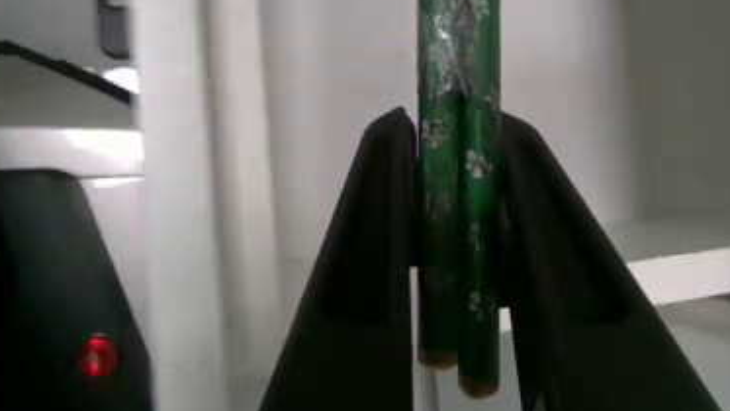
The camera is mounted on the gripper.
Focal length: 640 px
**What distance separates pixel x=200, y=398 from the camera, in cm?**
Roughly 17 cm.

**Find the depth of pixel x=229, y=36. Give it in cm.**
It's 20 cm away.

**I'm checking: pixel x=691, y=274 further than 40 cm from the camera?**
No

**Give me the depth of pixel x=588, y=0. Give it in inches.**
About 15 in from the camera.

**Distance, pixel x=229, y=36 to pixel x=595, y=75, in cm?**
approx 26 cm

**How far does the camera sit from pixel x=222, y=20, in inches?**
It's roughly 8 in from the lens.

